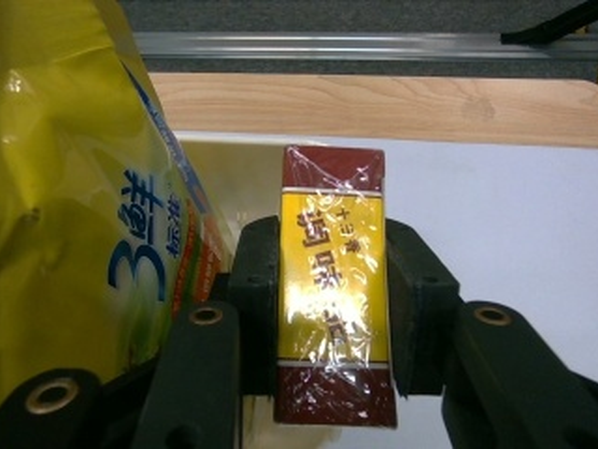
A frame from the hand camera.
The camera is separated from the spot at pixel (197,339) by 6.5 cm.
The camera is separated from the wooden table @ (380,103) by 32.4 cm.
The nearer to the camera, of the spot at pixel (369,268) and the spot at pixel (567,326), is the spot at pixel (369,268).
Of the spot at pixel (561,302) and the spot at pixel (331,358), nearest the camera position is the spot at pixel (331,358).
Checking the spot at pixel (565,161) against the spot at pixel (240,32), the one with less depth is the spot at pixel (565,161).
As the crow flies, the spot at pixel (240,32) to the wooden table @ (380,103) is 95.2 cm.
